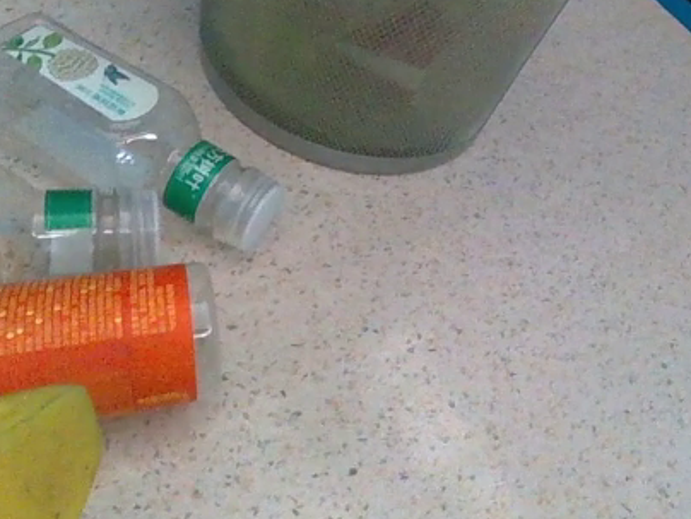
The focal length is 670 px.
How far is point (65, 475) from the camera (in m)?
0.086
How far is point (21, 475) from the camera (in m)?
0.077
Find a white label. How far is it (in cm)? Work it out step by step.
Pixel: (96, 81)
Edge pixels: (21, 36), (146, 111)
Size in pixels = √((146 - 21)² + (111 - 36)²) = 146 px
Actual size ≈ 7.5 cm
Distance = focal length · actual size / size in pixels = 670 · 7.5 / 146 = 34.4 cm
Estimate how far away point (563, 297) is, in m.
0.408
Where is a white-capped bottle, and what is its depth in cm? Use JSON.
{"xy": [55, 98], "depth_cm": 31.5}
